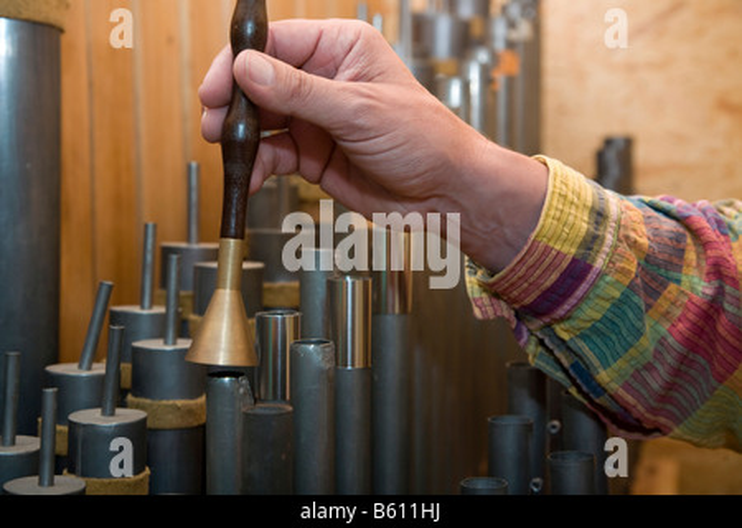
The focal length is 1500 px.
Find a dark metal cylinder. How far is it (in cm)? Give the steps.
Position in the image: (352, 381)
Opposite edges: (350, 276), (355, 494)
Size in pixels = √((355 - 350)² + (494 - 276)²) = 218 px
Real size ≈ 11.8 cm
Depth = focal length · real size / size in pixels = 1500 · 11.8 / 218 = 81.2 cm
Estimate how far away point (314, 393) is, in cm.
75.9
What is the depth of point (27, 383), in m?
0.834
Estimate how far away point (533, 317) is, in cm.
85.8
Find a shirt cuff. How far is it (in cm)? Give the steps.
Position in the image: (551, 254)
Opposite edges: (493, 317), (602, 188)
Size in pixels = √((602 - 493)² + (317 - 188)²) = 169 px
Real size ≈ 9.3 cm
Depth = focal length · real size / size in pixels = 1500 · 9.3 / 169 = 82.5 cm
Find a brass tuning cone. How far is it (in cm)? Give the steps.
Position in the image: (226, 315)
Opposite edges: (221, 363), (233, 240)
Size in pixels = √((233 - 221)² + (363 - 240)²) = 124 px
Real size ≈ 5.3 cm
Depth = focal length · real size / size in pixels = 1500 · 5.3 / 124 = 64.1 cm
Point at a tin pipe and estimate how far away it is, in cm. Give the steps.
Position in the image: (170, 386)
Opposite edges: (169, 256), (175, 492)
Size in pixels = √((175 - 169)² + (492 - 256)²) = 236 px
Real size ≈ 12.7 cm
Depth = focal length · real size / size in pixels = 1500 · 12.7 / 236 = 80.7 cm
